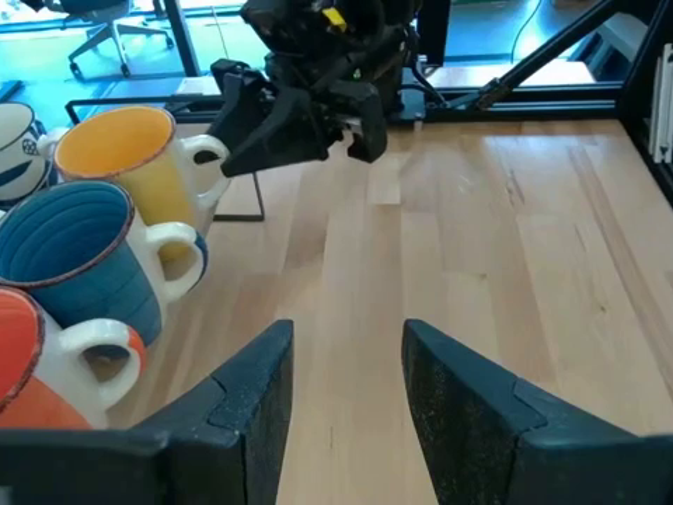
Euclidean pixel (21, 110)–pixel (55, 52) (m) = 3.363
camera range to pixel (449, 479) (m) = 0.081
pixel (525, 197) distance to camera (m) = 0.606
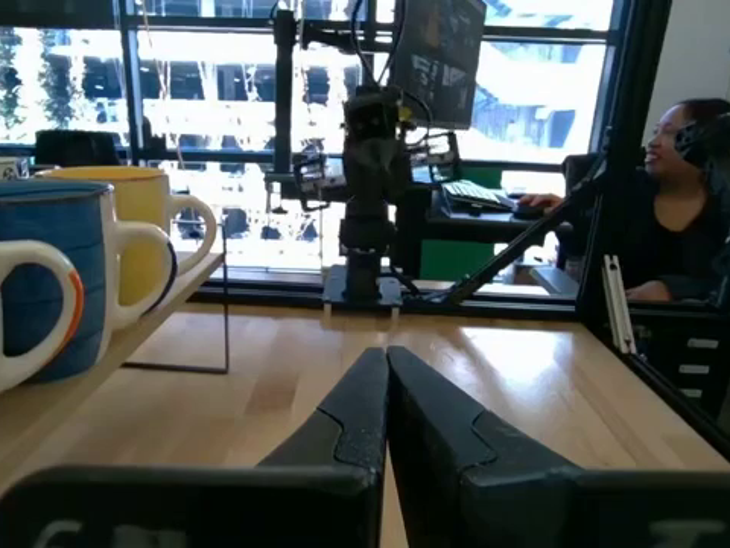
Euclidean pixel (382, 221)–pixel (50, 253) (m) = 0.575
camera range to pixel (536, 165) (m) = 3.308
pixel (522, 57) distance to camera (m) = 3.111
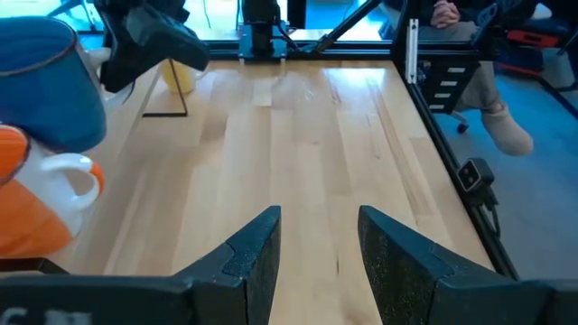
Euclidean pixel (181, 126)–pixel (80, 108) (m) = 0.349
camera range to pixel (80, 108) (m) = 0.257
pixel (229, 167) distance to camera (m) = 0.537
